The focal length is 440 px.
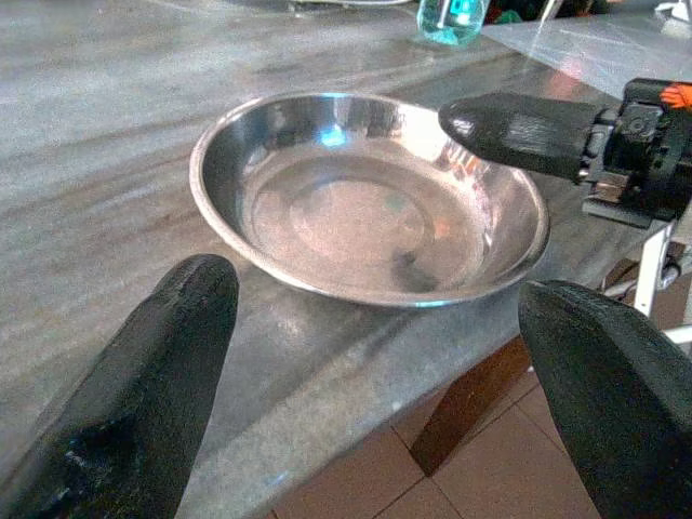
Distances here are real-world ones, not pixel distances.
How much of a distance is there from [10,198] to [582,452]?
221 mm

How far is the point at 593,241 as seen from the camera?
222 millimetres

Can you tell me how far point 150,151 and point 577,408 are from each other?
216 mm

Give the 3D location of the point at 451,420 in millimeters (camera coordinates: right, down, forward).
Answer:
(161, 256, 698)

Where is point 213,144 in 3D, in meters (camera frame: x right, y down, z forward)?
(-0.062, -0.052, 0.199)

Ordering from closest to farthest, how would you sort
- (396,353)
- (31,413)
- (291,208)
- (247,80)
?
(31,413)
(396,353)
(291,208)
(247,80)

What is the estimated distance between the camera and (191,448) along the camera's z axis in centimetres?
7.8

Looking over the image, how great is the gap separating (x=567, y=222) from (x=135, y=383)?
0.23 m

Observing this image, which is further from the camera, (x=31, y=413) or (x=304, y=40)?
(x=304, y=40)

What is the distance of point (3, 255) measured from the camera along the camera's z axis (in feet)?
0.53

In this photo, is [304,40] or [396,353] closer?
[396,353]

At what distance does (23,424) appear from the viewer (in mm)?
122

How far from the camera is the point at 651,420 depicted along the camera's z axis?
0.06m

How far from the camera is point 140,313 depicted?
0.248 feet

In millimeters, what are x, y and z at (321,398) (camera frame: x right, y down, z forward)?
(-9, 45, 142)

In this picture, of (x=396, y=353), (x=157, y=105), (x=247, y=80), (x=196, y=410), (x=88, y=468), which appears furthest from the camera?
(x=247, y=80)

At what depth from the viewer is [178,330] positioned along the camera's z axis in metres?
0.07

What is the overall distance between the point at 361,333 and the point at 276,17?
0.35 meters

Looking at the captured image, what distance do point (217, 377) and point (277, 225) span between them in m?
0.11

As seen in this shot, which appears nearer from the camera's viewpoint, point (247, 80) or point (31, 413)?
point (31, 413)

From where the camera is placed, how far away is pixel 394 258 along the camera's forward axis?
0.641 feet

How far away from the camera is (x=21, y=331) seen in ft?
0.46

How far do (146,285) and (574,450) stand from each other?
14.4 centimetres
